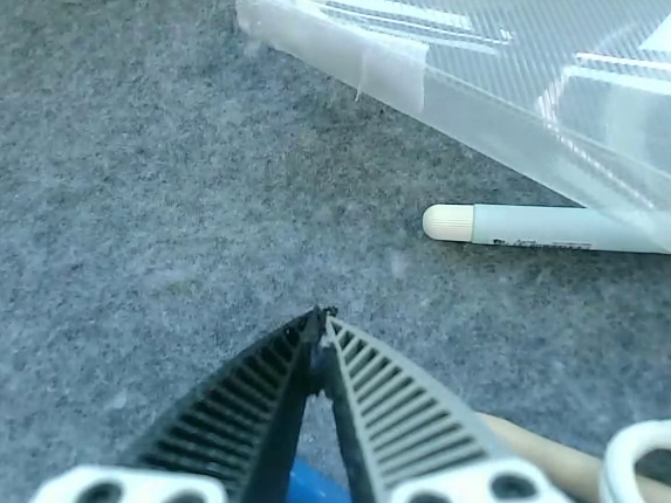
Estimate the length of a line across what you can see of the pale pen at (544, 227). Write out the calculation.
Actual size ≈ 1.3 cm
Opposite edges: (544, 245), (546, 207)
Size in pixels = sqrt((546 - 544)^2 + (245 - 207)^2) = 38 px
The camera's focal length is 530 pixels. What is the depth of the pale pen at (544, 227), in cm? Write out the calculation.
Distance = focal length * actual size / size in pixels = 530 * 1.3 / 38 = 18.1 cm
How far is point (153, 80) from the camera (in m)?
0.243
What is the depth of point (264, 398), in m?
0.102
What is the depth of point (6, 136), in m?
0.243
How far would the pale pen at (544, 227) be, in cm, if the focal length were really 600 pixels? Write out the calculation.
Distance = focal length * actual size / size in pixels = 600 * 1.3 / 38 = 20.5 cm
